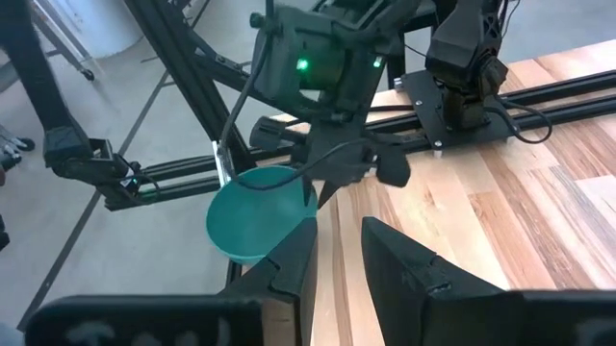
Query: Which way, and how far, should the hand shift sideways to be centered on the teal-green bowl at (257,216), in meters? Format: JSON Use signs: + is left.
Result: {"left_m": 0.083}
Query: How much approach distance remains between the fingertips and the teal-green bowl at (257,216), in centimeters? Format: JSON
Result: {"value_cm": 29.2}
